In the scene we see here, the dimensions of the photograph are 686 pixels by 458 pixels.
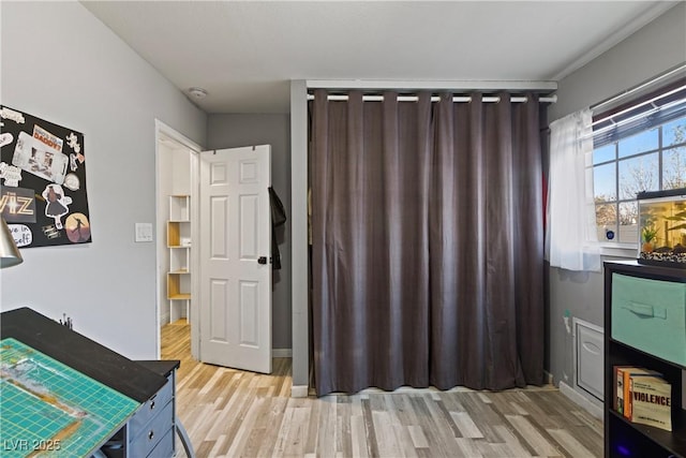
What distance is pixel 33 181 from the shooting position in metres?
1.50

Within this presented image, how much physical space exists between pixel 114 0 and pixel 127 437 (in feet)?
6.62

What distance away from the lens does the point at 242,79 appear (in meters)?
2.71

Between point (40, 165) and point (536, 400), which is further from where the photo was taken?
point (536, 400)

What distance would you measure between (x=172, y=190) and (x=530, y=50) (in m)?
4.51

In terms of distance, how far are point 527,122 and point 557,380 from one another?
2100 mm

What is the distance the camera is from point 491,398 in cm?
265

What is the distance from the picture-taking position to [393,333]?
2729 mm

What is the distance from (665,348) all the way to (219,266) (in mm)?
3145

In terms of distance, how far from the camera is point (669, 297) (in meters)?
1.46

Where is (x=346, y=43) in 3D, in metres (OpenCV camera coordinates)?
(0.02, -1.18, 2.18)

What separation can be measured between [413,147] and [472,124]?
1.63 ft

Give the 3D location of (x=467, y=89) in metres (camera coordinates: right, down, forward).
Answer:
(1.01, -1.13, 2.77)

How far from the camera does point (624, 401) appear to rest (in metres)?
1.70

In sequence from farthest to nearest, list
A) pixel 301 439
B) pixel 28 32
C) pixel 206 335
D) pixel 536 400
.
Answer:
pixel 206 335 > pixel 536 400 > pixel 301 439 > pixel 28 32

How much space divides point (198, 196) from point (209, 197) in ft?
0.45

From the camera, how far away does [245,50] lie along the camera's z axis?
2.26 m

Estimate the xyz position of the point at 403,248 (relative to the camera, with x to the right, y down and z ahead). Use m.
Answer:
(0.49, 0.16, 2.79)

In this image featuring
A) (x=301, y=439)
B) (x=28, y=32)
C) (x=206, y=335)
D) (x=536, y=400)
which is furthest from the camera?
(x=206, y=335)

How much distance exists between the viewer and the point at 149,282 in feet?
7.84

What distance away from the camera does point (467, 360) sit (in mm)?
2771

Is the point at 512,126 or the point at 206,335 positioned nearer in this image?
the point at 512,126

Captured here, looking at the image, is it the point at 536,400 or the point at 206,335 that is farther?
the point at 206,335
